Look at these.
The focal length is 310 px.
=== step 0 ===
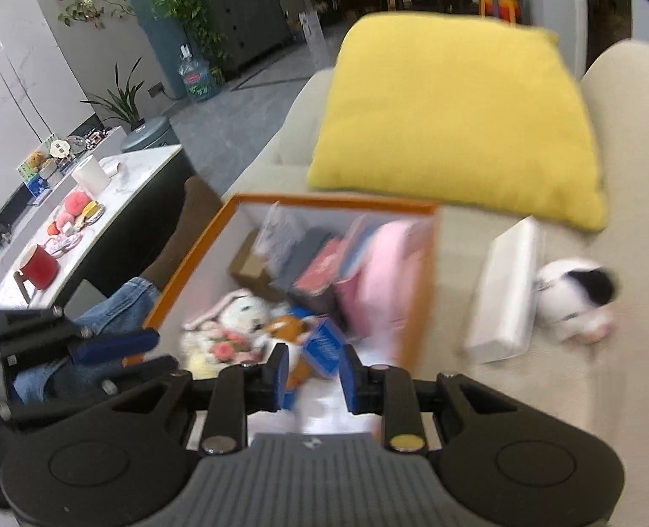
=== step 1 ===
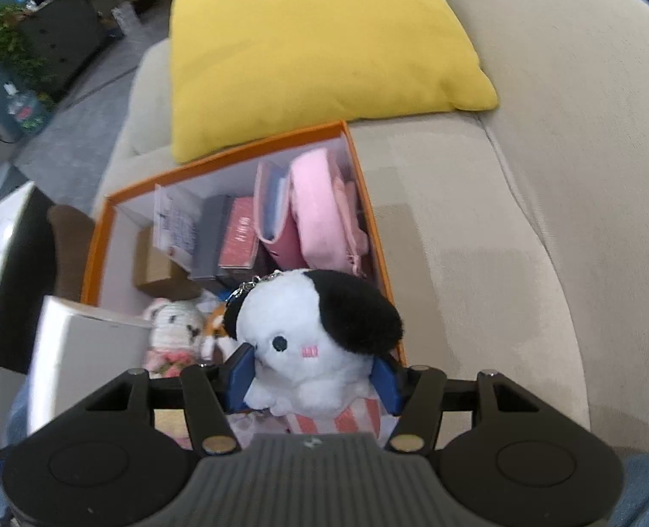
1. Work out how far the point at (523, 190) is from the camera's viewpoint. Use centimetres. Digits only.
32.2
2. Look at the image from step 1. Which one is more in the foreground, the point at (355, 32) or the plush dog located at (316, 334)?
plush dog located at (316, 334)
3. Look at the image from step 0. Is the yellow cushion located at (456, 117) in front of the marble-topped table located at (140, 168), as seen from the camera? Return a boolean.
true
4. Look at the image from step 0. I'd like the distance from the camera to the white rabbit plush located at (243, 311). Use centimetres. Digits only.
30.6
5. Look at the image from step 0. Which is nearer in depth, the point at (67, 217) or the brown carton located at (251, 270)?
brown carton located at (251, 270)
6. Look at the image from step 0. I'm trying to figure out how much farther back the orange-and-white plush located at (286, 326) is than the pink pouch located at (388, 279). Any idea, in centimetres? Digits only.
6.4
